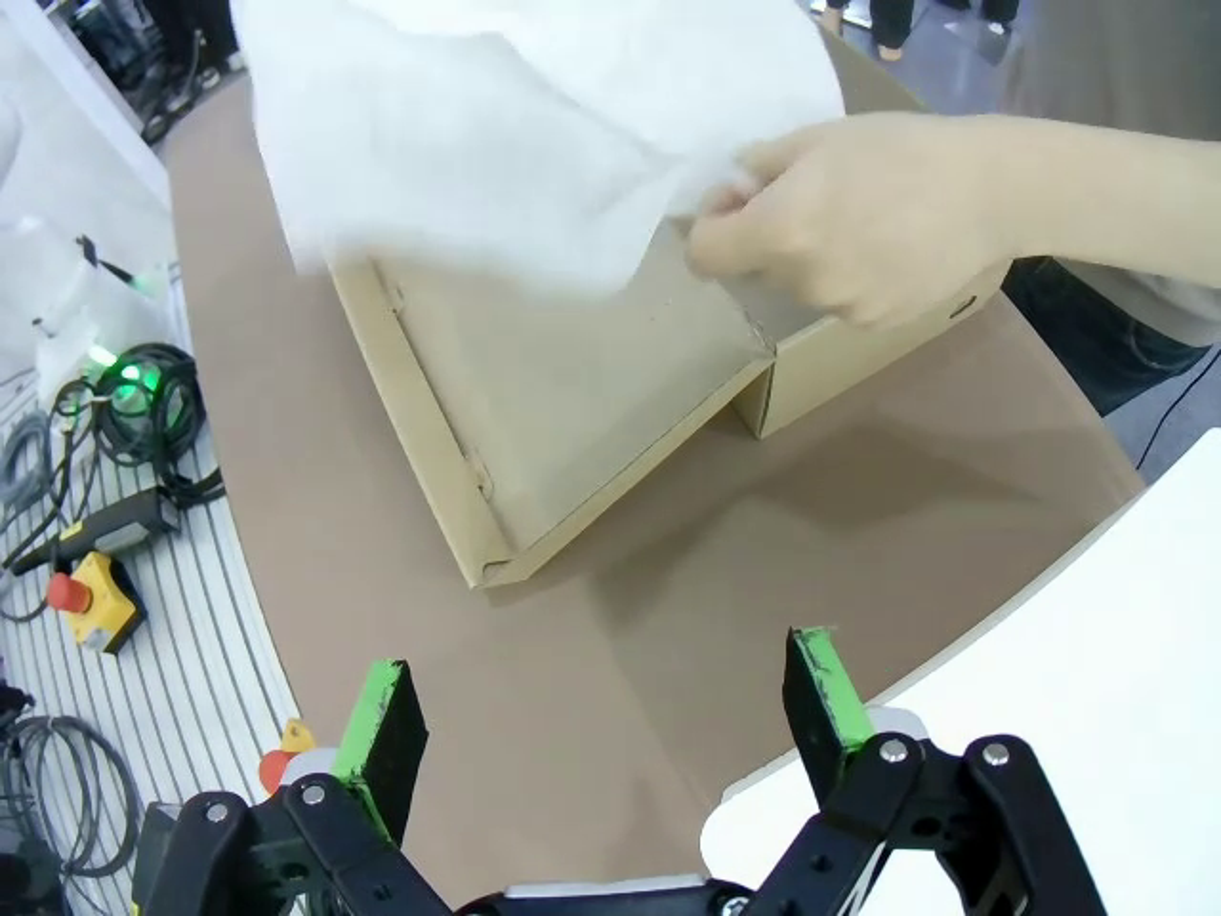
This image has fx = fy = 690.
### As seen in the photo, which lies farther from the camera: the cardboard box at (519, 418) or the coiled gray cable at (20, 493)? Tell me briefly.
the coiled gray cable

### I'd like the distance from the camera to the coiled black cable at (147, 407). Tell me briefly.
Depth: 0.654 metres.

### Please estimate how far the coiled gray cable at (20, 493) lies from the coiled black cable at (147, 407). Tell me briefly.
That's roughly 0.280 metres.

